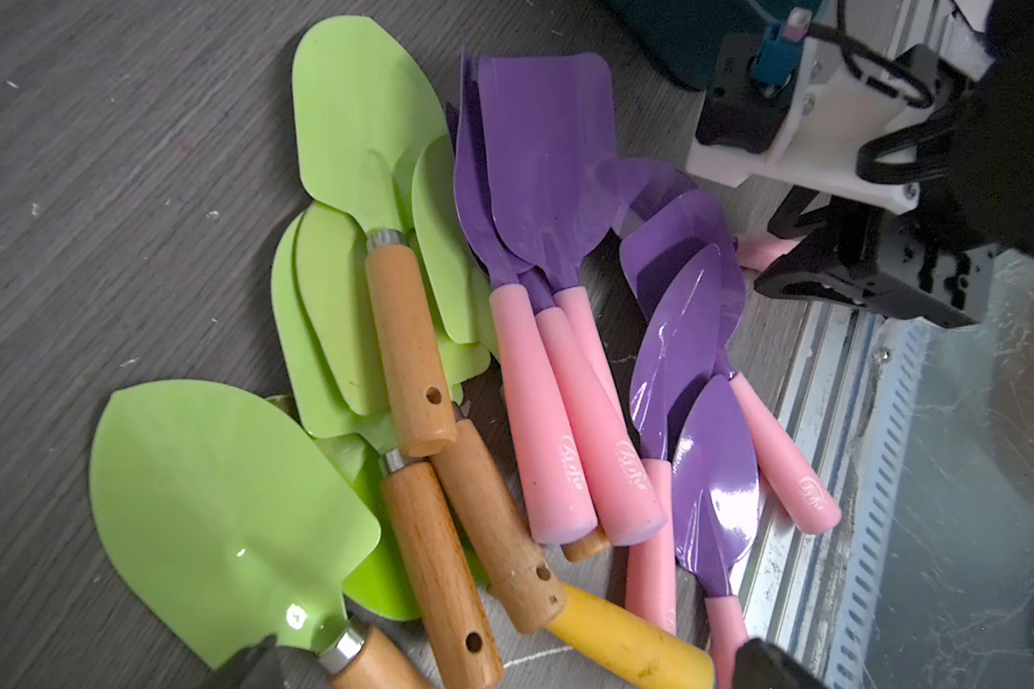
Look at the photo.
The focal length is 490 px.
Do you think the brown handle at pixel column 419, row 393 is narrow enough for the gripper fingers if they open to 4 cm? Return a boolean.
True
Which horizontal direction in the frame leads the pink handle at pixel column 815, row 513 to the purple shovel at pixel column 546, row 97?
Left.
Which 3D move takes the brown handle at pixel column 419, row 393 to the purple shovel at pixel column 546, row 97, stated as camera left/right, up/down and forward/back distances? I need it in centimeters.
Right: 5 cm; up: 13 cm; forward: 5 cm.
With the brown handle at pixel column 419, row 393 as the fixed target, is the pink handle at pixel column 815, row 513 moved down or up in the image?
Up.
